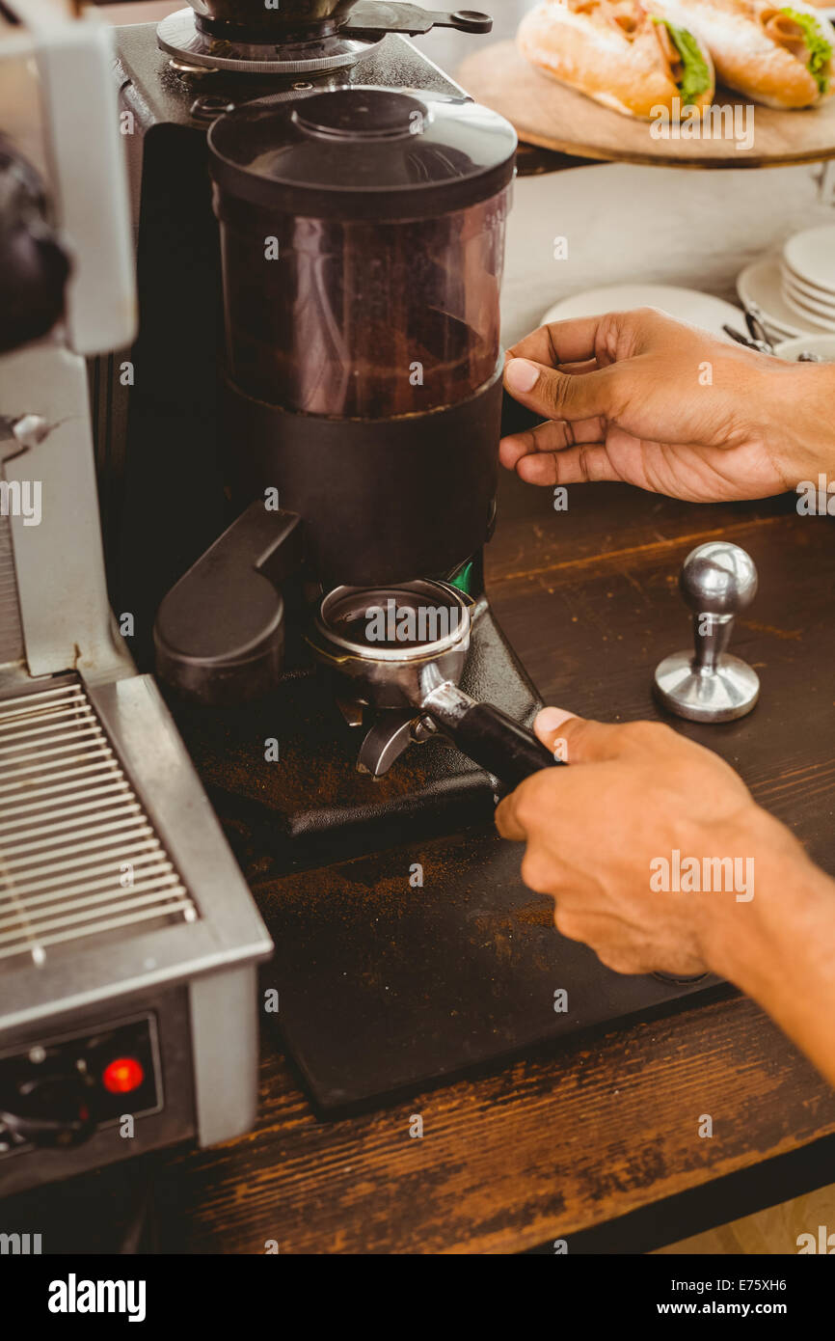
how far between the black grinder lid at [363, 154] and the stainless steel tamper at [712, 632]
412 millimeters
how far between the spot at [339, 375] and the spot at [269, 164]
108 millimeters
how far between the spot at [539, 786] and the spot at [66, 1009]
272 millimeters
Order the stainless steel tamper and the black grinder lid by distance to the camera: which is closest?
the black grinder lid
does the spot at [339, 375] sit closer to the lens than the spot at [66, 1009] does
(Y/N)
N
